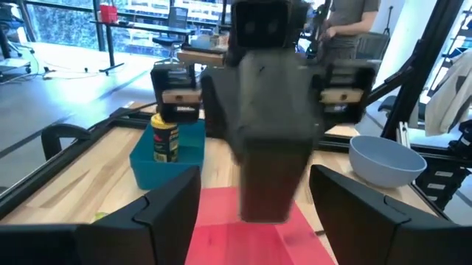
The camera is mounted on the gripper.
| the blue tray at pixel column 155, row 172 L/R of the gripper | left |
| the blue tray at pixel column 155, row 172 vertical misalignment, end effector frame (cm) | 14.4 down |
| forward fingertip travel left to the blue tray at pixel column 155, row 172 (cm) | 26.4 |
